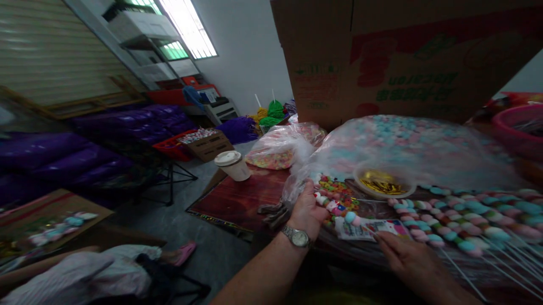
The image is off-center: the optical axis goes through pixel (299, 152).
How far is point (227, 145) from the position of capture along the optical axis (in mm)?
1762

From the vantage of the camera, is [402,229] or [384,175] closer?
[402,229]

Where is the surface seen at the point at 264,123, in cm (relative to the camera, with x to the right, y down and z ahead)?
(-48.9, -54.2, 190.1)

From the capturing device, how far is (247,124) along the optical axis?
202.5 cm

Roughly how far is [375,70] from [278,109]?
5.415 ft

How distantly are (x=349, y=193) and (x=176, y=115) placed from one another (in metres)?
2.55

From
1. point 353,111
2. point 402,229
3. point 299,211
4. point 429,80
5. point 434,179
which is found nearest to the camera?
point 299,211

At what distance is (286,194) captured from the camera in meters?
0.34

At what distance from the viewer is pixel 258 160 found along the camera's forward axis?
0.60m

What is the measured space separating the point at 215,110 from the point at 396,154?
2.53 metres

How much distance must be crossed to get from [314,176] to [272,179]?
0.17 meters

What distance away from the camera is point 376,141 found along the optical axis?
496 millimetres

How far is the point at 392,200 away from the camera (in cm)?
37.3

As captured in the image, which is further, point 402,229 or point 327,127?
point 327,127

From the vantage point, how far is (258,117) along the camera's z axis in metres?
2.09

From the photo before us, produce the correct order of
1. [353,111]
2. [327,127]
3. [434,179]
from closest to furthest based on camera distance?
[434,179]
[353,111]
[327,127]

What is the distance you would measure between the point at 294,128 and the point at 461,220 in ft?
2.16

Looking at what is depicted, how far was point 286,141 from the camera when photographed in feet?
1.76

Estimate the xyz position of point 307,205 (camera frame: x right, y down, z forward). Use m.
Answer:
(0.015, 0.137, 0.264)

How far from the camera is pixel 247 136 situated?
2.02 m

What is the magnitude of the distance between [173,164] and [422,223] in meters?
1.75

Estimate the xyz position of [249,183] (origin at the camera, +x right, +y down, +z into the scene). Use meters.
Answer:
(-0.191, 0.156, 0.517)
